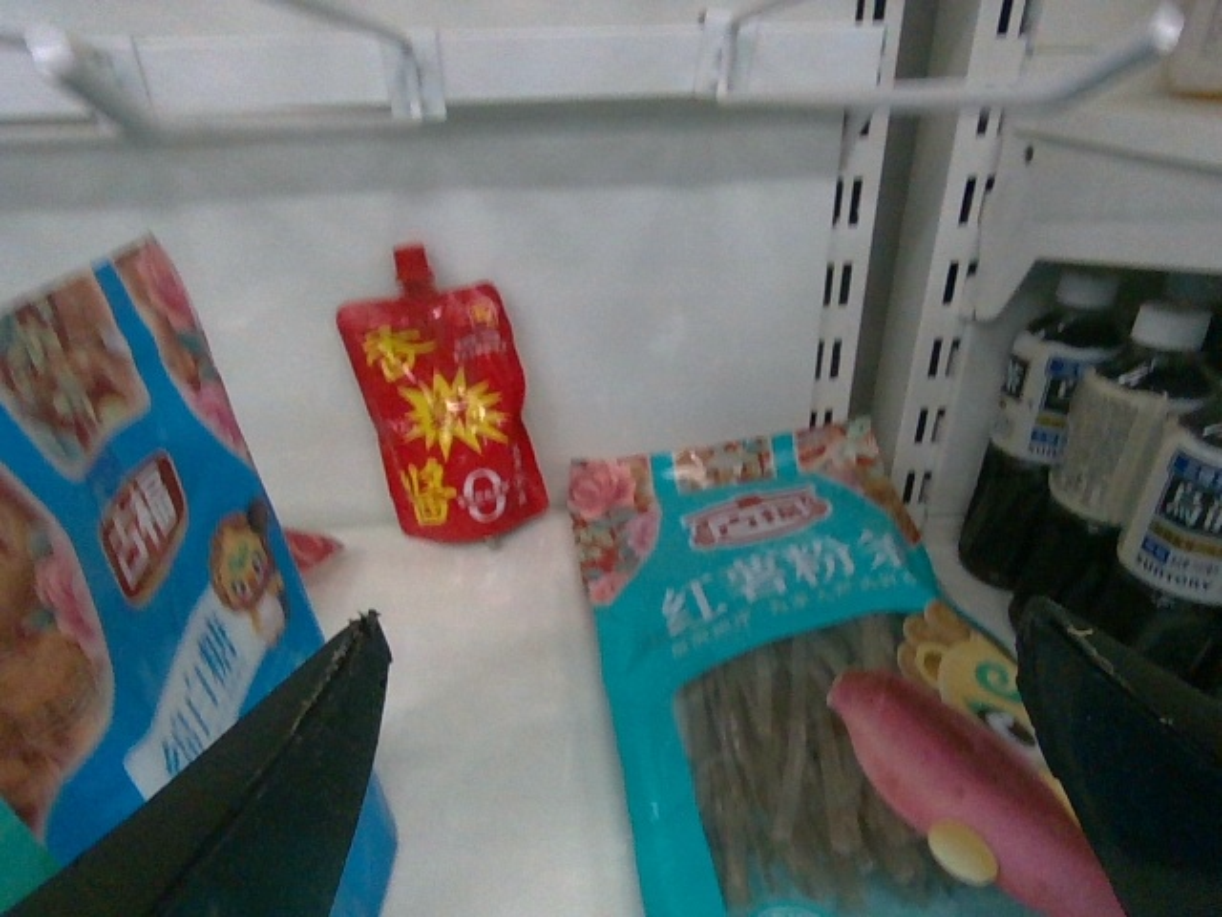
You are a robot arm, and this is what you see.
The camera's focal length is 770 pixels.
the red spouted pouch aperture needed (millimeters):
92
farther item, the red spouted pouch vs the blue snack bag:
red spouted pouch
length of the red spouted pouch (millimeters):
174
the blue snack bag / the teal sweet-potato noodle packet distance (millimeters):
242
